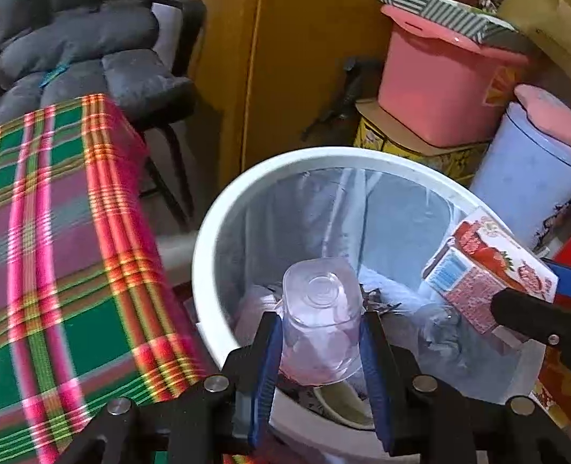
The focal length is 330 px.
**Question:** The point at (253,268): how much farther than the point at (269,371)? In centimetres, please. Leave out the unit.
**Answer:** 14.4

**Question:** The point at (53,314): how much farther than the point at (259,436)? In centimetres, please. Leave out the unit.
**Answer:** 7.8

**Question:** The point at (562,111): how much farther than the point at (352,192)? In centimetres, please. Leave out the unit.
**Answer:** 8.8

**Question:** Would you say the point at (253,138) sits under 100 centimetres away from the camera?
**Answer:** Yes

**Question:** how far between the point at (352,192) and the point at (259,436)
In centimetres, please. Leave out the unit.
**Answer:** 22.8

